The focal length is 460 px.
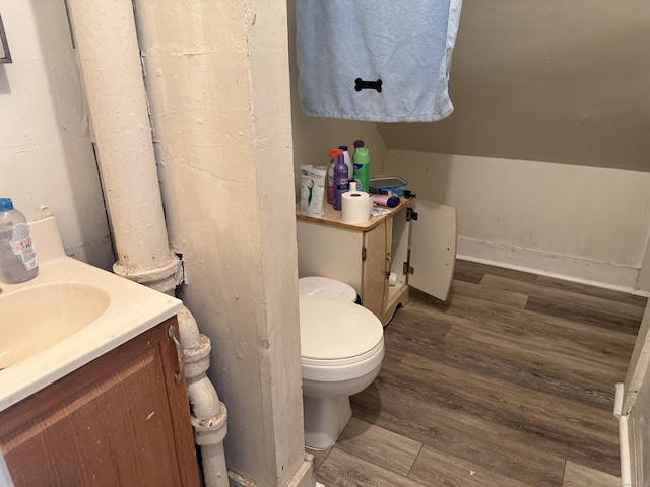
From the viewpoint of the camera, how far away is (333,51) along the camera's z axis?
1.79m

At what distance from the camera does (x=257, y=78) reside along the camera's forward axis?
864mm

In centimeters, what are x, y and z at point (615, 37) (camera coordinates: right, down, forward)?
(117, -83, 184)

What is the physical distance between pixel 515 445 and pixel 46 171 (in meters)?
1.64

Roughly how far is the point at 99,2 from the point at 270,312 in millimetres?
706

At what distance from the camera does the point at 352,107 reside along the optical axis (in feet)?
6.08

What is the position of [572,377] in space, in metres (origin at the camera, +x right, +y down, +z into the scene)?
(1.03, 0.56, 1.90)

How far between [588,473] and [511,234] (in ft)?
5.34

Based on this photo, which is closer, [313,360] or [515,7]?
[313,360]

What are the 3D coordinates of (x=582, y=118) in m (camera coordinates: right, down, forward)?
(1.29, -0.63, 2.28)

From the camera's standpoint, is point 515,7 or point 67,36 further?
point 515,7

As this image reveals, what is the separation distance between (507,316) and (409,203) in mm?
774

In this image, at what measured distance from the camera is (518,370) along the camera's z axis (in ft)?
6.38

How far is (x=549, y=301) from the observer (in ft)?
8.12

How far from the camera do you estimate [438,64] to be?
1.64 meters

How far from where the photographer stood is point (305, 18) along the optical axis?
179cm

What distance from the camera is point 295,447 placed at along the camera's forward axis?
128 cm

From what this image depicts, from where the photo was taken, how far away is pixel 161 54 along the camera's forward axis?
0.94 m

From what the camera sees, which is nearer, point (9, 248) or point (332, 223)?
point (9, 248)

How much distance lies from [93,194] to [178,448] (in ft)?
2.11

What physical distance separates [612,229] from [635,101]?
2.51ft

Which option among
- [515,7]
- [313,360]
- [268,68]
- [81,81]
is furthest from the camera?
[515,7]

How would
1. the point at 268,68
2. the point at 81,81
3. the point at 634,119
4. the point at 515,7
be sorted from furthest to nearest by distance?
the point at 634,119 > the point at 515,7 > the point at 81,81 > the point at 268,68
